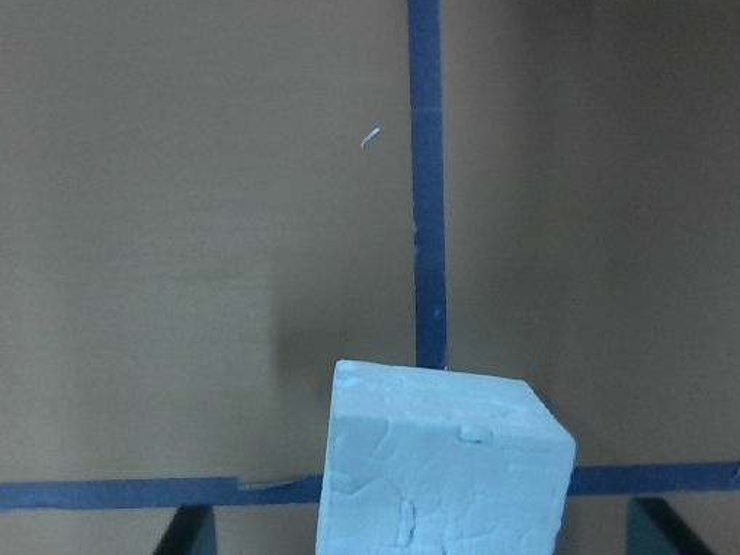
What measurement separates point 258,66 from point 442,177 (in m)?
0.067

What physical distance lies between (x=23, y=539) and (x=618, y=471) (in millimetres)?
200

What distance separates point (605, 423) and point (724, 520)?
0.053 meters

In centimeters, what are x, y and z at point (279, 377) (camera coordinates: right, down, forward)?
(-2.9, 3.3, 22.0)

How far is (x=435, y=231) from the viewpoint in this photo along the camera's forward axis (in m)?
0.214

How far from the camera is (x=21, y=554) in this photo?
226 mm

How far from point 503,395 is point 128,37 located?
0.516 ft

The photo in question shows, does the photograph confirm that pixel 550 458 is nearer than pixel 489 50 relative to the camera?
Yes

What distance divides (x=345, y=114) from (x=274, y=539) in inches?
5.59

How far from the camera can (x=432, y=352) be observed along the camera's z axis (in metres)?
0.219

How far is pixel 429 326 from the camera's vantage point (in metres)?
0.218

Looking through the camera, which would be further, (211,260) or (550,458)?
(211,260)

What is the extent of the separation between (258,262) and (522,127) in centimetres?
9.4

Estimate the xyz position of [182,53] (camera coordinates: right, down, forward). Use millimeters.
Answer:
(-58, -70, 208)

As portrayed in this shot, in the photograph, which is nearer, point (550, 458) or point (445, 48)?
point (550, 458)

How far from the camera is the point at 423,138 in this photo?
0.693ft

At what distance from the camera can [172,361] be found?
0.219 metres

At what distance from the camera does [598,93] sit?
21.0 cm

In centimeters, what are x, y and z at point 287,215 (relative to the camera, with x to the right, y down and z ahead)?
(-2.6, -2.0, 21.4)

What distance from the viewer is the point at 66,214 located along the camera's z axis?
0.214 meters

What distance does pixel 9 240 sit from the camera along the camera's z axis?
0.215 m
